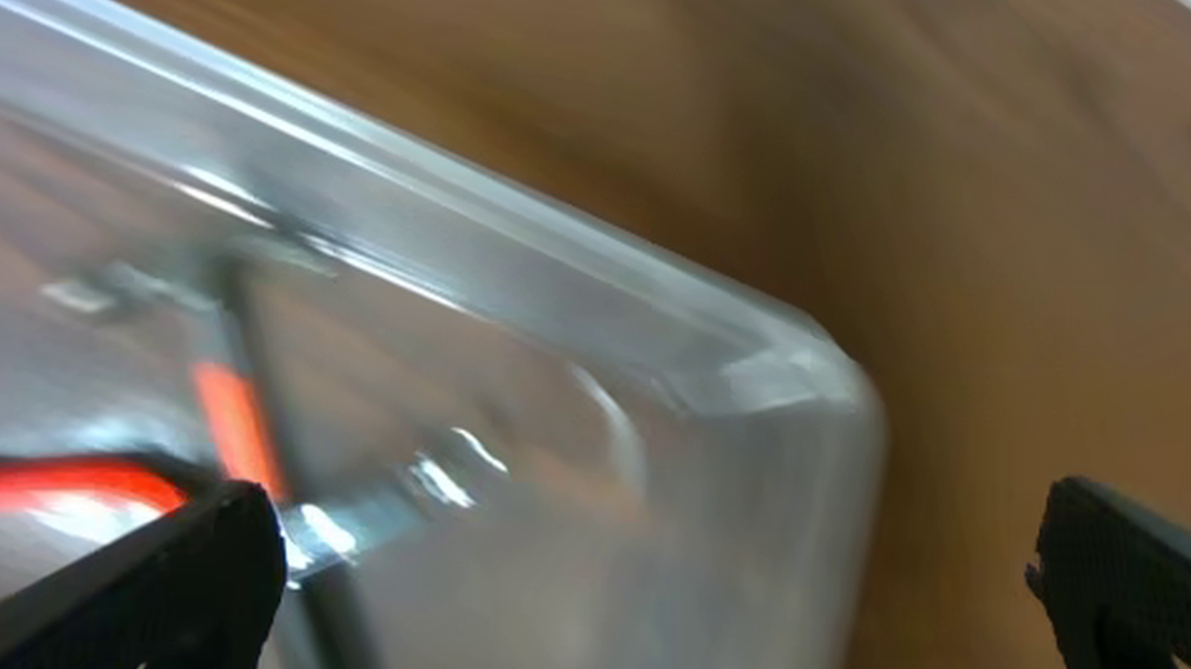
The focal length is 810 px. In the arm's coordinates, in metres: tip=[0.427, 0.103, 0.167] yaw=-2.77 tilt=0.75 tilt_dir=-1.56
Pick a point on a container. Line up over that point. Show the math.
Container: pixel (73, 140)
Going straight down, the gripper lands at: (469, 497)
Error right in the image ≈ -0.126 m
Error up in the image ≈ 0.103 m
Image right, in the arm's axes = (cos(yaw), sin(yaw)) = (cos(-2.77), sin(-2.77)) = (-0.932, -0.363)
Image up, in the arm's axes = (-sin(yaw), cos(yaw)) = (0.363, -0.932)
Move = error right * image right + error up * image up = -0.126 * (-0.932, -0.363) + 0.103 * (0.363, -0.932) = (0.155, -0.050) m
Target = tip + move = (0.427, 0.103) + (0.155, -0.050) = (0.582, 0.053) m
Length of the move = sqrt(0.155^2 + (-0.050)^2) = 0.163 m
Lined up before the move (within 0.02 m)? 0.163 >= 0.02, so no
